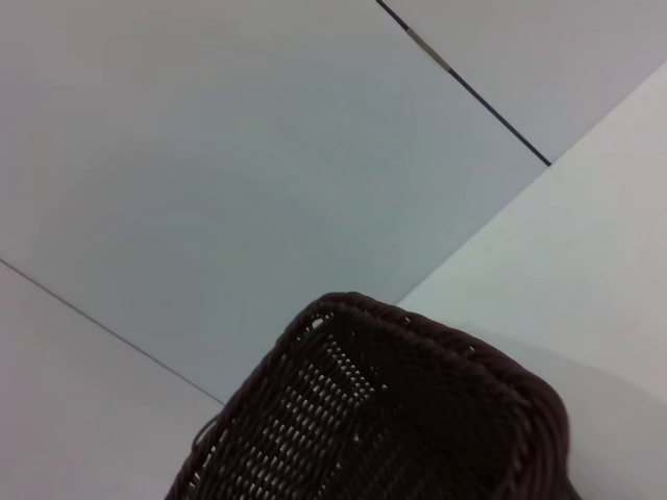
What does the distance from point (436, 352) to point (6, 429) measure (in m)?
0.531

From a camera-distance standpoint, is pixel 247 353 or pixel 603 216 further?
pixel 247 353

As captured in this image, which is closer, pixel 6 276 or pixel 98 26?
pixel 98 26

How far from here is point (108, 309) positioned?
0.584 metres

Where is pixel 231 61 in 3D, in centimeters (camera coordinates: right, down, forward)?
(-8.5, -14.8, 49.4)

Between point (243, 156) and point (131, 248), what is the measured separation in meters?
0.132

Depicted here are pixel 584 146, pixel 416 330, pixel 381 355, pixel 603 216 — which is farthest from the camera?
pixel 584 146

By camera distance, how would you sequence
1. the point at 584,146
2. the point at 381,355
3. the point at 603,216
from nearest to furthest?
the point at 381,355, the point at 603,216, the point at 584,146

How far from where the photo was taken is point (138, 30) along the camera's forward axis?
19.06 inches

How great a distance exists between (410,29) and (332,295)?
0.222 meters

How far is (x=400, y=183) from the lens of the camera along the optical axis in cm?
53.5

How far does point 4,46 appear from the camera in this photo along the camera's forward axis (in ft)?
1.597

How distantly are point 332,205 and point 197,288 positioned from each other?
14.7 cm

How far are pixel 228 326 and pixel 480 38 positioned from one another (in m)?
0.333

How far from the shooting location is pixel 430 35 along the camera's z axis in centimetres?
49.0

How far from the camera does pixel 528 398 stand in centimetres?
23.7

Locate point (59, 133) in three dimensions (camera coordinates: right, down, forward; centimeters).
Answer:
(-22.7, -9.5, 51.6)

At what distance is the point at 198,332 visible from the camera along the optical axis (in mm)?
594

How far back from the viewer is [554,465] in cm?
22.4

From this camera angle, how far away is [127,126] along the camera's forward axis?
51.4 centimetres

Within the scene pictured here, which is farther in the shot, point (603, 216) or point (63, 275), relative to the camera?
point (63, 275)

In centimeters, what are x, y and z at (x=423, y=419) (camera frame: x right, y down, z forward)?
(4.9, 10.0, 37.7)

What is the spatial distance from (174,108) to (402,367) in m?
0.293
